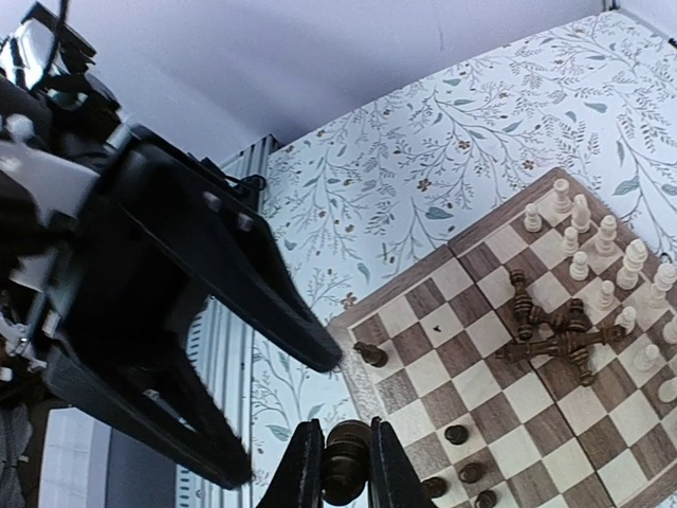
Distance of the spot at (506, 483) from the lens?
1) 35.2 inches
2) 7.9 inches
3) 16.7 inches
2
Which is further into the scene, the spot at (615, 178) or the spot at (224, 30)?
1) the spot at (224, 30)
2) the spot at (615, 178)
1
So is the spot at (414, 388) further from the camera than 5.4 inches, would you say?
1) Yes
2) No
1
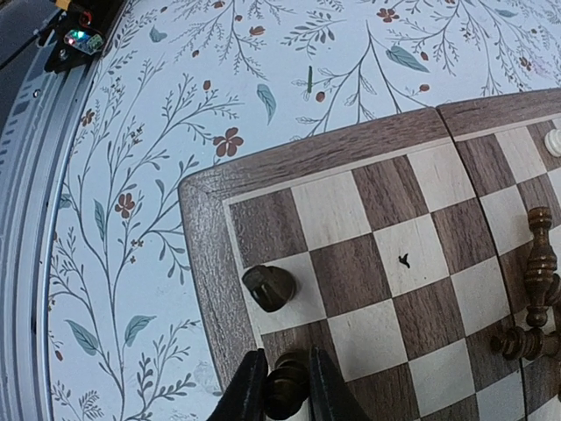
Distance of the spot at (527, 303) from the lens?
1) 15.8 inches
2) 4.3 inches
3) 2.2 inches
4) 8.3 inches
2
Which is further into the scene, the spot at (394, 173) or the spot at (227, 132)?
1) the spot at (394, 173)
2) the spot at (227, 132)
2
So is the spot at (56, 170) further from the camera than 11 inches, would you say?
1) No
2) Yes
1
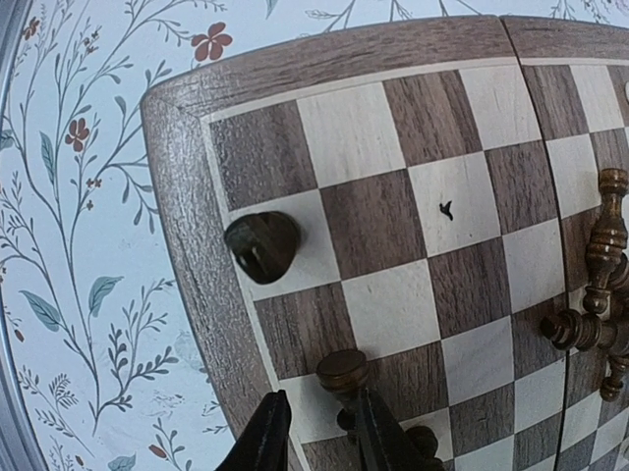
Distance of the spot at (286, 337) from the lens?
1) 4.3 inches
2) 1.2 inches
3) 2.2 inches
1
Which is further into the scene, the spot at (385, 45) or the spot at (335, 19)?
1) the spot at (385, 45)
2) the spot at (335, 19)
2
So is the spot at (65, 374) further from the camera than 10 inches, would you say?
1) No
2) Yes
1
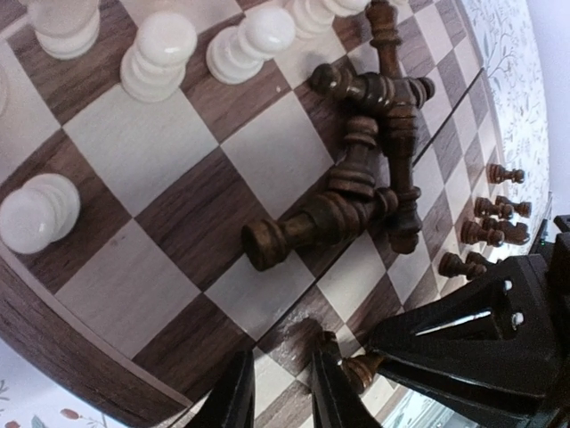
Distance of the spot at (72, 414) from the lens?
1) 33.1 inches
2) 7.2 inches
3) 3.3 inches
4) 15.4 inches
3
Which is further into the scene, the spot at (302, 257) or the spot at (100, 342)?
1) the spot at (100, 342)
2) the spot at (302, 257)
2
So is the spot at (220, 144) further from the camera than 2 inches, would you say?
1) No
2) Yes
2
